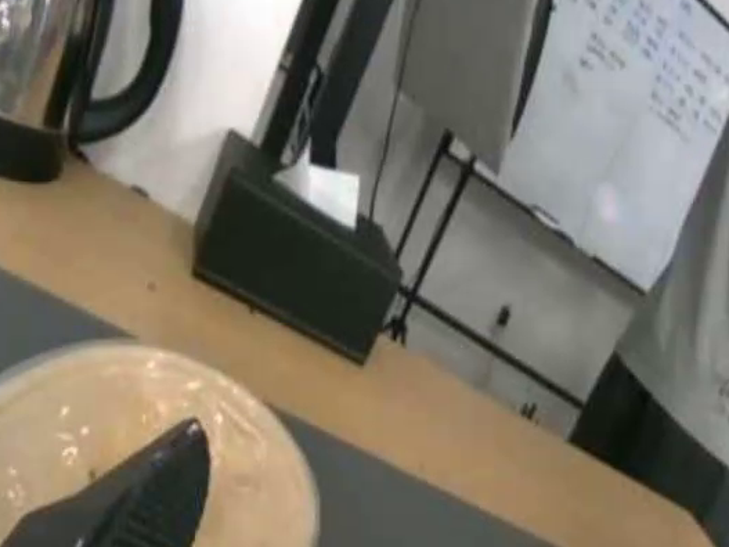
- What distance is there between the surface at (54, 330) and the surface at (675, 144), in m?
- 2.726 meters
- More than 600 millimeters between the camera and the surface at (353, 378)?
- yes
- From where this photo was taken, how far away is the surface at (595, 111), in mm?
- 2676 millimeters
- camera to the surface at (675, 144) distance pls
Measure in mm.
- 2728 millimeters
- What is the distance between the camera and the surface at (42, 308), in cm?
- 52.0 centimeters
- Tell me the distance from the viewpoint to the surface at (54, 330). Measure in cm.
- 51.0 centimeters
